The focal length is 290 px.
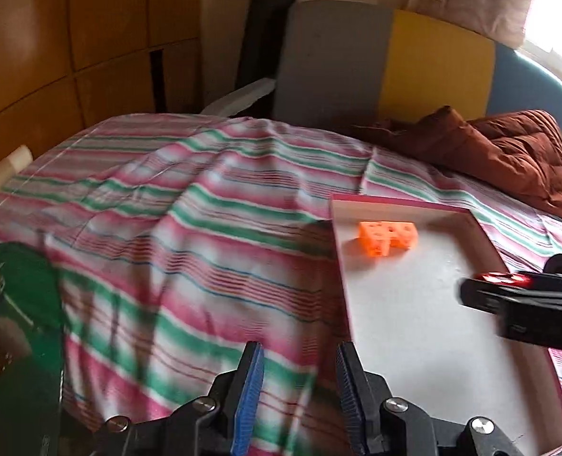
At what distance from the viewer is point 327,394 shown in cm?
17.6

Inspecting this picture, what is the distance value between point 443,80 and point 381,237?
2.856 feet

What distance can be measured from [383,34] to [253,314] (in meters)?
1.008

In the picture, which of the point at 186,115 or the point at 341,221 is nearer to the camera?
the point at 341,221

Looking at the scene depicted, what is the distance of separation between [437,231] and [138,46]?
1151 mm

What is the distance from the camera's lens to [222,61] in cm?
126.4

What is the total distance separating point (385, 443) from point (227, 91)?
152.7 centimetres

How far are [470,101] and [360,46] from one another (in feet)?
1.374

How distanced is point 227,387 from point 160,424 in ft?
0.086

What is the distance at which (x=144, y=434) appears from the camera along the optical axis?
0.200ft

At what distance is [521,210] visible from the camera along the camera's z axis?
40.2cm

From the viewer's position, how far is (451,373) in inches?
7.22

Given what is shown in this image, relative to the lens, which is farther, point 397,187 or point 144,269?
point 397,187

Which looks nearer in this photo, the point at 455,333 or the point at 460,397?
the point at 460,397

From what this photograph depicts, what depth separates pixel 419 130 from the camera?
442 millimetres

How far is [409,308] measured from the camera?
234 mm

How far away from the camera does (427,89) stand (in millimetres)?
832

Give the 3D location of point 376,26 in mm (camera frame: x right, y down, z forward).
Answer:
(307, -712, 797)

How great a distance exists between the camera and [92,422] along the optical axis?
0.508 feet

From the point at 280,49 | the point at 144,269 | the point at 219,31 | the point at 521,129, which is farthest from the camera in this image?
the point at 219,31

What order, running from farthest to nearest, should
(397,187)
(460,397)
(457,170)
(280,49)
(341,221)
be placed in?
(280,49) > (457,170) > (397,187) > (341,221) > (460,397)

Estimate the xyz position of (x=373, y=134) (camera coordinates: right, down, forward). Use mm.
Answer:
(168, -179, 507)

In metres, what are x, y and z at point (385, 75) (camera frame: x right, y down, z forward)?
(0.342, -0.537, 0.865)
